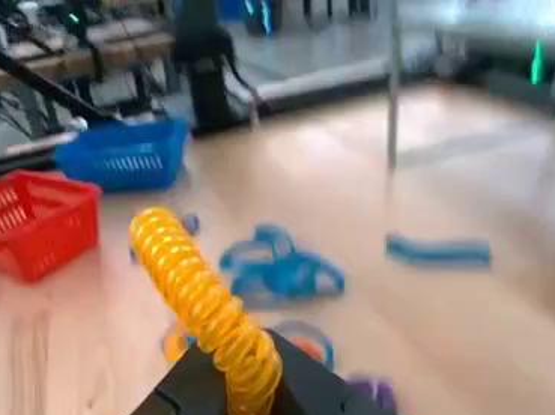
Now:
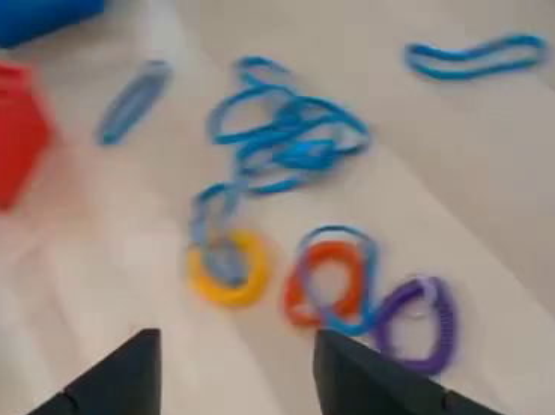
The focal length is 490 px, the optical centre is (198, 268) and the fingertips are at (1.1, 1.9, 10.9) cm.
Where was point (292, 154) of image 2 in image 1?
[279, 279]
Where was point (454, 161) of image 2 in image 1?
[414, 309]
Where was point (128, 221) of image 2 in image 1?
[129, 308]
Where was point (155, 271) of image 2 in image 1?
[136, 345]
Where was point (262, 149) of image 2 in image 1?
[256, 272]
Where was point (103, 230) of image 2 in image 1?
[105, 311]
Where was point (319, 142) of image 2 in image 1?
[302, 271]
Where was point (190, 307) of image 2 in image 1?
[153, 371]
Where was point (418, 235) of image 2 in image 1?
[374, 348]
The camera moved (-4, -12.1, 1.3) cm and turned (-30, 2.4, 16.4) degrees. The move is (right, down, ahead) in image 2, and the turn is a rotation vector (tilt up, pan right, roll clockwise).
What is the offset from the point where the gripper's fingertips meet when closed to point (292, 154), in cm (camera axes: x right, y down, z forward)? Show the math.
Match in image 1: (279, 279)
Lens distortion: small
Corrected for the turn = (279, 279) rotated by (30, -2.4, -16.4) degrees = (227, -21)
Disparity in y = -21 − 154 = -175 px
Pixels from centre = -21 − 268 = -289 px
Depth = (focal length × move down − pixels from centre × move ahead) / disparity = (490 × (-12.1) − (-289) × 1.3) / (-175) = (-5929 − (-375.7)) / (-175) = -5553.3 / (-175) = 31.7 cm
Right of the camera = (x − centre x) × depth / focal length = (292 − 198) × 31.7 / 490 = 6.1 cm
Down from the camera = (y − centre y) × depth / focal length = (154 − 268) × 31.7 / 490 = -7.4 cm
Offset = (right, down, depth) − fingertips = (6.1, -7.4, 31.7) − (1.1, 1.9, 10.9) = (5.0, -9.3, 20.8) cm
Between the fingers? no
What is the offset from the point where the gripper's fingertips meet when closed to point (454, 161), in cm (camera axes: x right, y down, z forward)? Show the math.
Match in image 1: (414, 309)
Lens distortion: small
Corrected for the turn = (414, 309) rotated by (30, -2.4, -16.4) degrees = (380, -29)
Disparity in y = -29 − 161 = -190 px
Pixels from centre = -29 − 268 = -297 px
Depth = (focal length × move down − pixels from centre × move ahead) / disparity = (490 × (-12.1) − (-297) × 1.3) / (-190) = (-5929 − (-386.1)) / (-190) = -5542.9 / (-190) = 29.2 cm
Right of the camera = (x − centre x) × depth / focal length = (454 − 198) × 29.2 / 490 = 15.3 cm
Down from the camera = (y − centre y) × depth / focal length = (161 − 268) × 29.2 / 490 = -6.4 cm
Offset = (right, down, depth) − fingertips = (15.3, -6.4, 29.2) − (1.1, 1.9, 10.9) = (14.2, -8.3, 18.3) cm
Between the fingers? no
